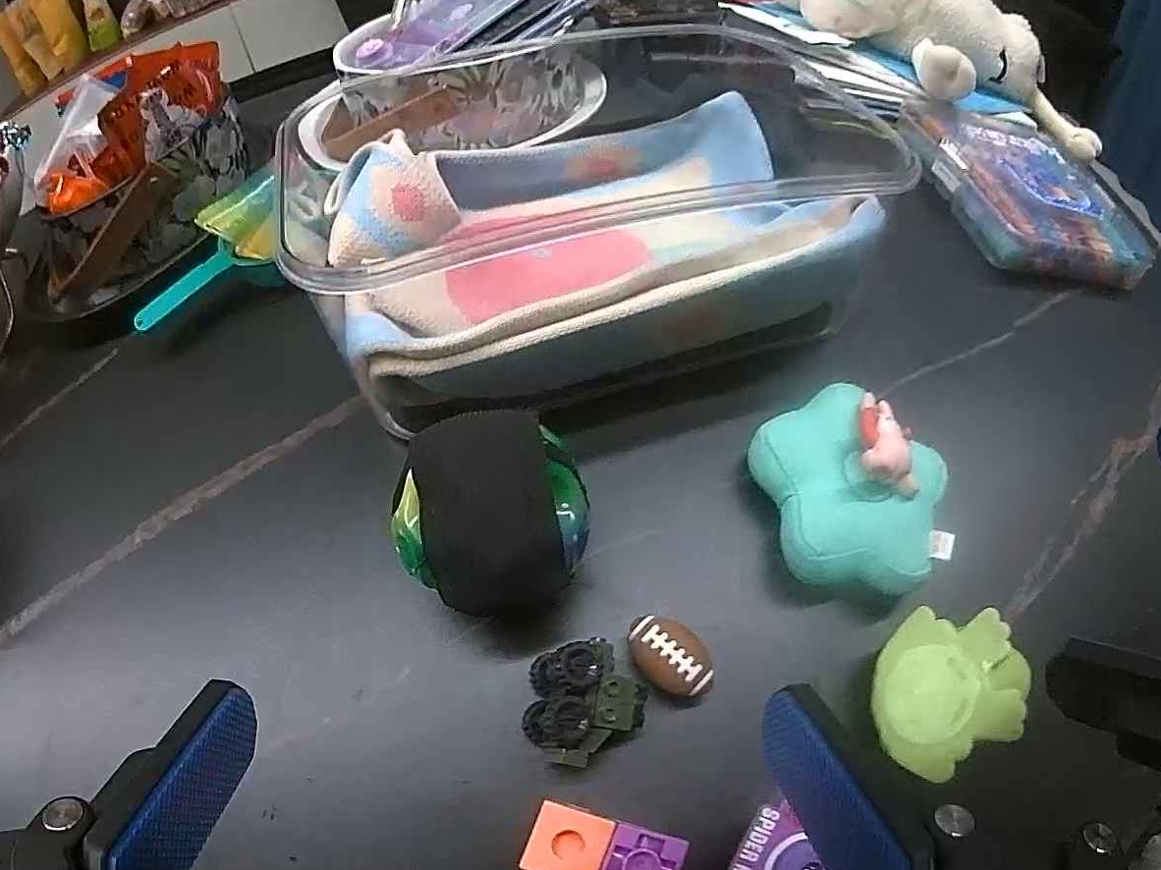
Someone meant to say 'the left one' of the small brown football @ (668, 656) and the black-banded green ball @ (490, 516), as the camera sees them, but said 'the right one' by mistake. Which did they intend, the small brown football @ (668, 656) or the black-banded green ball @ (490, 516)? Answer in JSON.
=> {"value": "the black-banded green ball"}
If the small brown football @ (668, 656) and the black-banded green ball @ (490, 516) traded places in a tray, with the black-banded green ball @ (490, 516) moving to where the small brown football @ (668, 656) is, which way in the image would the black-banded green ball @ (490, 516) move, right or left? Answer in JSON.
=> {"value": "right"}
Photographed from the same distance, which would take up more pixels in the image, the small brown football @ (668, 656) or the black-banded green ball @ (490, 516)? Answer in JSON.
=> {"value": "the black-banded green ball"}
If the small brown football @ (668, 656) were laid flat and centered on top of the black-banded green ball @ (490, 516), would it overhang the edges? Answer in JSON.
=> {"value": "no"}
If objects were handed over in order from the top of the image to the bottom, which of the small brown football @ (668, 656) or the black-banded green ball @ (490, 516) would be handed over last? Answer in JSON.
=> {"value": "the small brown football"}
